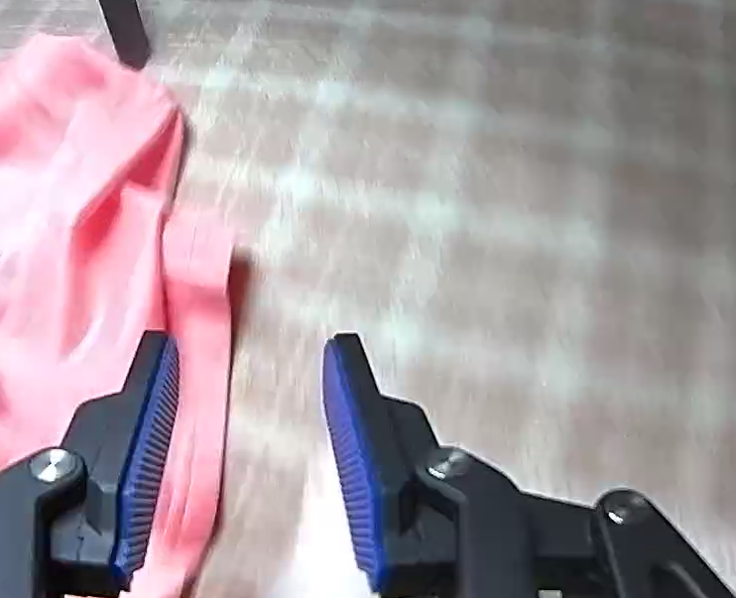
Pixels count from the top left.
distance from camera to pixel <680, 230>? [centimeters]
about 18.4 cm
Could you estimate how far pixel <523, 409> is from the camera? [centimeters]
about 17.3 cm
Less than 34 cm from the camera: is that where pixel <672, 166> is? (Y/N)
Y
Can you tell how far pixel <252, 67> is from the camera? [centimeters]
about 23.3 cm
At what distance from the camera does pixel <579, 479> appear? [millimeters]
about 164 mm
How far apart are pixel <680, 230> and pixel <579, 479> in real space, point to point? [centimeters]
about 8.5 cm
